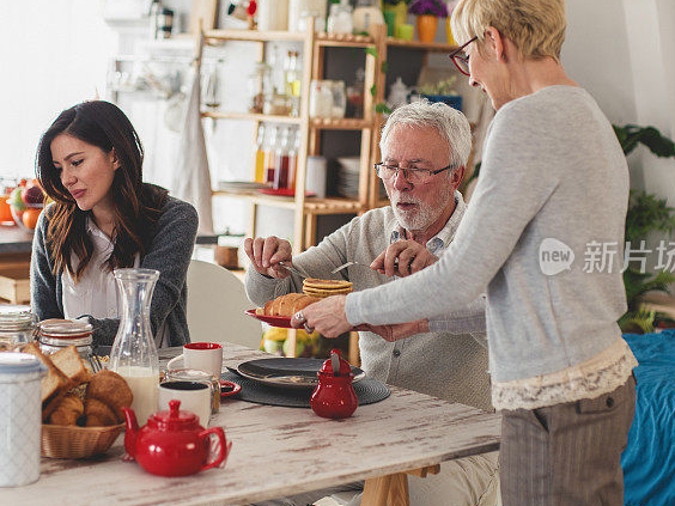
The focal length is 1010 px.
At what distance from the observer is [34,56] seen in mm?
7806

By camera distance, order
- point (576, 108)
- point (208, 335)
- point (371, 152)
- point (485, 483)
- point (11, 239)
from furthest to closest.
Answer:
point (371, 152) > point (11, 239) > point (208, 335) > point (485, 483) > point (576, 108)

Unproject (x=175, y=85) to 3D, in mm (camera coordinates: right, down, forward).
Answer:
(-1016, -1050, 6309)

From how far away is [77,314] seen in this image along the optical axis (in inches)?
103

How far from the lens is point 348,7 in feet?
16.7

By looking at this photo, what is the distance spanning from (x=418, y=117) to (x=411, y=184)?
0.17 metres

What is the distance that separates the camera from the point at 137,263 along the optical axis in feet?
8.54

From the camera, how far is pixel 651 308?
5696mm

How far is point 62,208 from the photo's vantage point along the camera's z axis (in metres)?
2.67

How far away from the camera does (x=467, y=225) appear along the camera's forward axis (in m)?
1.69

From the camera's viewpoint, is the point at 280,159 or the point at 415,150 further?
the point at 280,159

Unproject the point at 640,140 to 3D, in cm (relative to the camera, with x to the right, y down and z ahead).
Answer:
(170, -63, 567)

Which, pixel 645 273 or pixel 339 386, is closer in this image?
pixel 339 386

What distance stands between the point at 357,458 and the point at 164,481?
1.14 feet

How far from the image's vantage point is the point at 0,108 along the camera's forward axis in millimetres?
7697

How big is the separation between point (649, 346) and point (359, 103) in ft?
6.17

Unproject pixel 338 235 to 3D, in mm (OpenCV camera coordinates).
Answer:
(2, -50, 2811)

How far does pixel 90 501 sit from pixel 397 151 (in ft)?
4.50

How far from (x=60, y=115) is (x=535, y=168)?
1464 mm

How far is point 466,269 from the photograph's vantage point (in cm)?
169

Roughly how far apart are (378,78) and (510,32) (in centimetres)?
335

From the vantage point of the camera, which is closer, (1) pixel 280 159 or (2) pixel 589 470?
(2) pixel 589 470

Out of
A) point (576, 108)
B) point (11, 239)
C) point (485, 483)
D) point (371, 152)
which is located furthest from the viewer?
point (371, 152)
